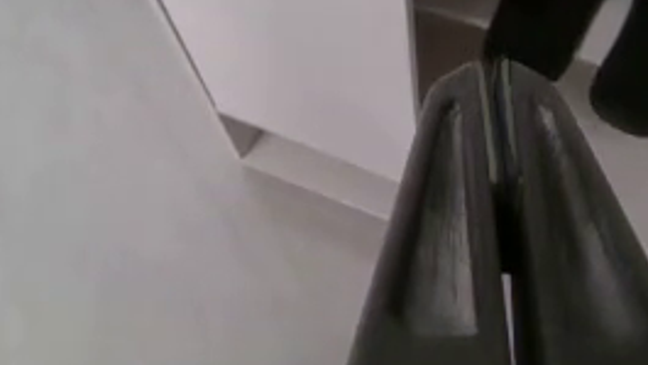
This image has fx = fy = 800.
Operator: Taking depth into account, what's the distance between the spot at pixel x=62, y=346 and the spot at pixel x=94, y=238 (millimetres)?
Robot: 145 mm
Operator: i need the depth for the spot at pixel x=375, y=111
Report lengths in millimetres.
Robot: 798 mm
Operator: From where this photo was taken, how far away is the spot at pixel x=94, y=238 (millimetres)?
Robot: 1155 mm
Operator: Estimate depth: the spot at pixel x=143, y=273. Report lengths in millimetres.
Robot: 1125 mm
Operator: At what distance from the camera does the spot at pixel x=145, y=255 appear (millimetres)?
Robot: 1133 mm
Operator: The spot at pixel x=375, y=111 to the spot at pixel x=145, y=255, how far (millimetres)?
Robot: 473 mm
